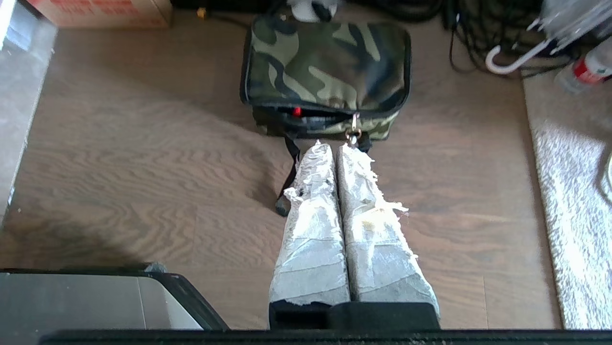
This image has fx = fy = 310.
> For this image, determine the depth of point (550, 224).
Around 25.8 inches
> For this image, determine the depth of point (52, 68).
Around 30.7 inches
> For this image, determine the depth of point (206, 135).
Around 28.5 inches
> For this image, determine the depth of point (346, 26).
Around 23.1 inches
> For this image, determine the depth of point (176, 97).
Around 29.5 inches
